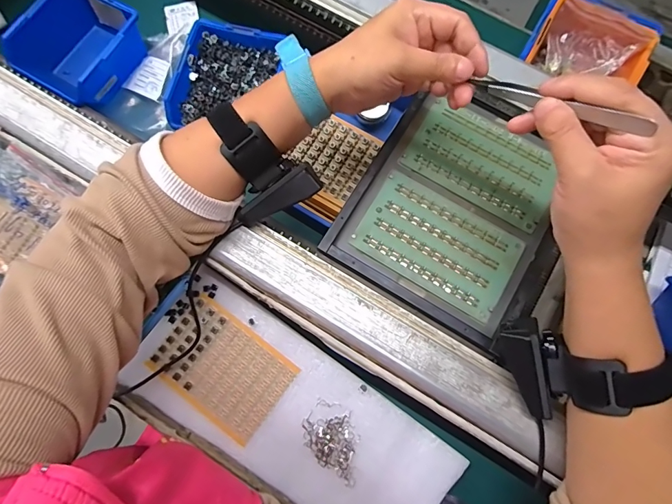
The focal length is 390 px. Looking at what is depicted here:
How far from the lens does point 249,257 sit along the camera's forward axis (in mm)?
342

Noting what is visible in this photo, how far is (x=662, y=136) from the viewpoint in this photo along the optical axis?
0.646 ft

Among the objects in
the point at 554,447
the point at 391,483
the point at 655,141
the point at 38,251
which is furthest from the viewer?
the point at 391,483

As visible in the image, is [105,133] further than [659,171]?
Yes

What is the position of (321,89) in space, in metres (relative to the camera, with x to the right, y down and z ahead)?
(-0.011, -0.119, 0.287)

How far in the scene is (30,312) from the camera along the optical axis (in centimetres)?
24.2

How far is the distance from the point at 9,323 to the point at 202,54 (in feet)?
1.213

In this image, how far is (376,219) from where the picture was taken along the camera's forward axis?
361 mm

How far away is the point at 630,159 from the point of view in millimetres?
206

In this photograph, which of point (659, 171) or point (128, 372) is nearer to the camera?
point (659, 171)

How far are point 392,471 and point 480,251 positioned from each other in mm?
213

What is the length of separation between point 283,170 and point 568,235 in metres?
0.210

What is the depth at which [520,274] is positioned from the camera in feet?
1.143

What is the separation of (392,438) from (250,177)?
0.265 meters

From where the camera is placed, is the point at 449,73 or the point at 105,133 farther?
the point at 105,133

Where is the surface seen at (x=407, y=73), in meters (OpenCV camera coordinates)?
(0.050, -0.124, 0.272)

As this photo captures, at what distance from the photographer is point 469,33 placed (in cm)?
27.2

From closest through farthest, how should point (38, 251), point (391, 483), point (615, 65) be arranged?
point (38, 251)
point (391, 483)
point (615, 65)

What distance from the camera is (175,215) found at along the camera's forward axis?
29.6cm

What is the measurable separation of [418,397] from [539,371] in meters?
0.095

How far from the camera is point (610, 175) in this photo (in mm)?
206

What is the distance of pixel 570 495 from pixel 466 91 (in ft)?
0.967

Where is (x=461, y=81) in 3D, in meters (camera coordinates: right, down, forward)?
(0.088, -0.120, 0.277)
